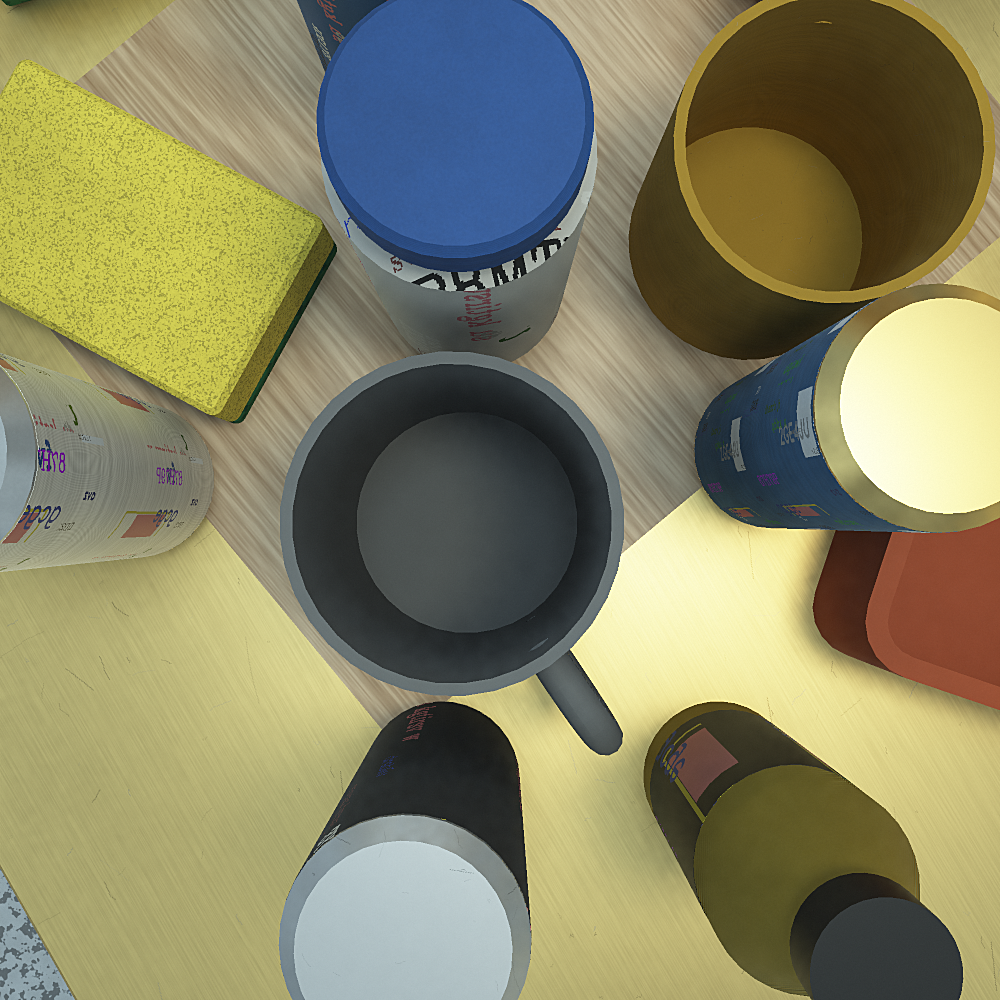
Which of these two is further from the camera: the sponge @ (x=148, y=245), the can @ (x=417, y=871)?
1) the can
2) the sponge
2)
What is the true 3D distance from the can @ (x=417, y=871) to the spot at pixel (x=806, y=835)?
1) 0.218 m
2) 0.138 m
3) 0.088 m
3)
Verify: the spot at pixel (x=806, y=835) has smaller depth from the camera than the mug @ (x=457, y=531).
1) Yes
2) No
1)
Distance of the spot at pixel (x=404, y=170) from the lens?
1) 0.194 m
2) 0.367 m
1)
What's the distance from my viewpoint to the spot at pixel (x=535, y=985)?
1) 0.156 m
2) 0.226 m
3) 0.328 m
3)
The spot at pixel (x=935, y=891) is how far from the camera?
1) 0.329 m
2) 0.153 m
3) 0.033 m
4) 0.071 m
1)
Is the spot at pixel (x=932, y=875) nearer than 0.5 m to the camera or not?
1) Yes
2) No
1)
